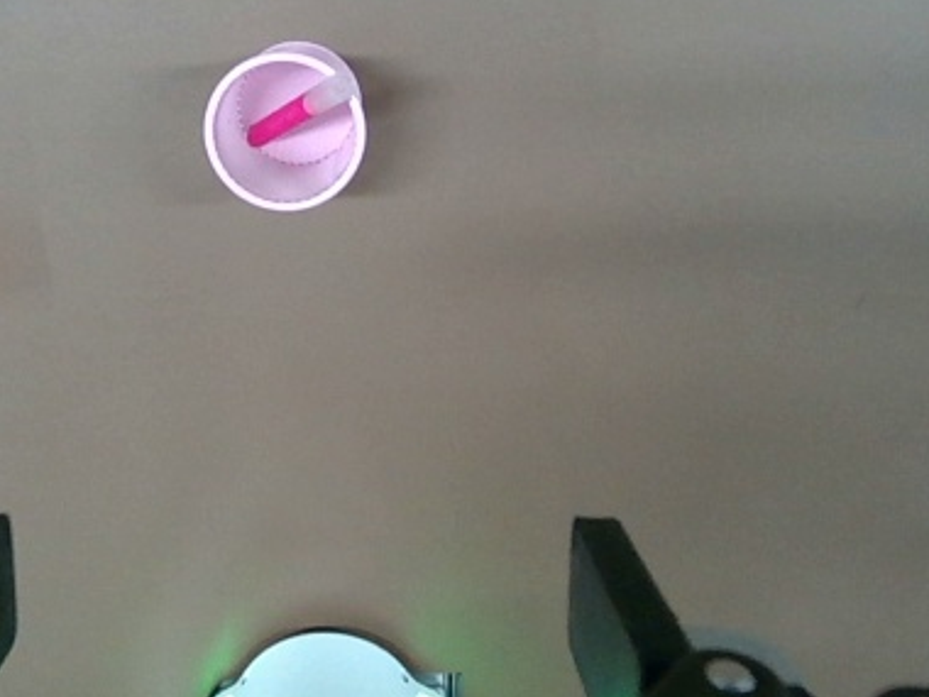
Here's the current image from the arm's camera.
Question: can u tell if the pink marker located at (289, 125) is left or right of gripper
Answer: left

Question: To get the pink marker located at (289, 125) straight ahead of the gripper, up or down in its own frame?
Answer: up

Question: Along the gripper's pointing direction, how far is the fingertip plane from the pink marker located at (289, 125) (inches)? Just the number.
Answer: 17.3

